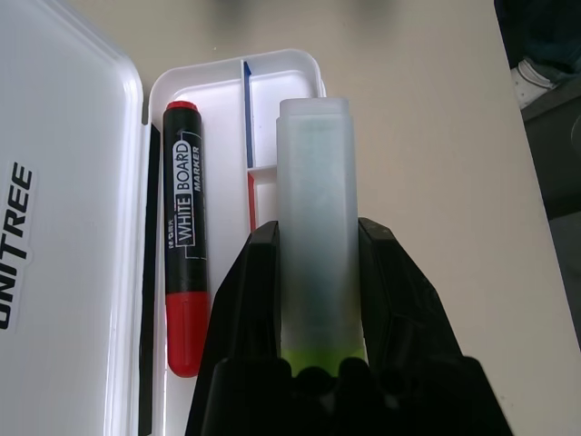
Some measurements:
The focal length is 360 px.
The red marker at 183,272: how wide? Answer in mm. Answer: About 17 mm.
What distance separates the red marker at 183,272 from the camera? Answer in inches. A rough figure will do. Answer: Looks like 6 in.
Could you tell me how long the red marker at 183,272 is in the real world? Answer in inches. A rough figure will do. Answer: I'd guess 5 in.
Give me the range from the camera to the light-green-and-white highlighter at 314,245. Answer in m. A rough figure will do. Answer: Around 0.10 m.
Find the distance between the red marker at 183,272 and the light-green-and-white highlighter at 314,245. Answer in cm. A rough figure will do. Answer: 7 cm or so.
